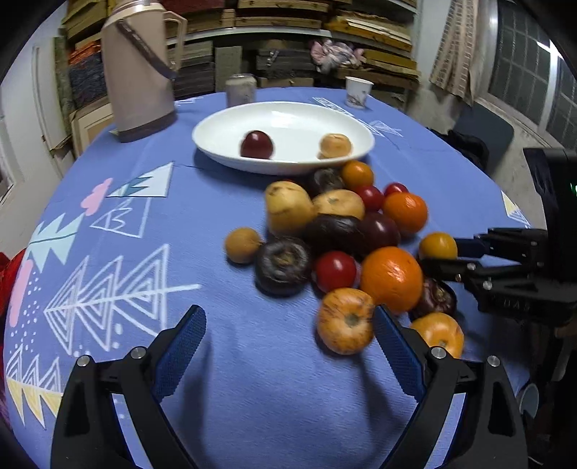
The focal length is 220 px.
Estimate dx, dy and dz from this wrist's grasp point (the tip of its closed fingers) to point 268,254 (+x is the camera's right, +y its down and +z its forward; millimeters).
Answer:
(-14, -28, 20)

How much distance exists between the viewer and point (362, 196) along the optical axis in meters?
0.198

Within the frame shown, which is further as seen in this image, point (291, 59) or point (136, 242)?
point (291, 59)

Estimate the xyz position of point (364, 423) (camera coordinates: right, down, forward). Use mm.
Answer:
(45, 108, 96)

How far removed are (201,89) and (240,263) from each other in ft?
4.694

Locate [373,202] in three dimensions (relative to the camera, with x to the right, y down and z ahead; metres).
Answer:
(0.079, -0.041, 0.196)

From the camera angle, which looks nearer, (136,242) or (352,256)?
(352,256)

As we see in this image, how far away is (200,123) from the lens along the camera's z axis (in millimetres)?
280

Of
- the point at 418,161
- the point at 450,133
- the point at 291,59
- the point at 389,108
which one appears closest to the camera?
the point at 418,161

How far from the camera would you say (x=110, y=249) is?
6.75 inches

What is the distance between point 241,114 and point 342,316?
0.370 metres

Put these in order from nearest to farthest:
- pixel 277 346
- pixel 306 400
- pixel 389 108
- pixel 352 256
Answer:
1. pixel 306 400
2. pixel 277 346
3. pixel 352 256
4. pixel 389 108

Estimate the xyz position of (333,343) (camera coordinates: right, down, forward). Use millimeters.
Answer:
(25, 57, 117)

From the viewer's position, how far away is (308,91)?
0.586 metres

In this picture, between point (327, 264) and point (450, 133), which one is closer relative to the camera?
point (327, 264)

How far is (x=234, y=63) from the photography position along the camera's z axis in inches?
39.21

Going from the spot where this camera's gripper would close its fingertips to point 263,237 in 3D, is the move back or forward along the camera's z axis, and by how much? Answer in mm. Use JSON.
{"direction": "forward", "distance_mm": 59}

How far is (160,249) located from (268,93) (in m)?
0.576

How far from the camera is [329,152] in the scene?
0.814 ft

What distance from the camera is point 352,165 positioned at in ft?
0.715

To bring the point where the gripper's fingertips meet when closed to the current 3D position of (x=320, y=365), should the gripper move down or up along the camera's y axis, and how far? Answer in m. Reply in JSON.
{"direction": "down", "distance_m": 0.040}

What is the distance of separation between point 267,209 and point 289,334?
93mm

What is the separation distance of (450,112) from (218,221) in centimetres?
179.4

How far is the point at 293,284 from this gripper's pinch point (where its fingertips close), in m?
0.018

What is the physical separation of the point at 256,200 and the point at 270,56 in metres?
1.371

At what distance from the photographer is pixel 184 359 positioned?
84mm

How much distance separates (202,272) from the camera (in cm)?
16.3
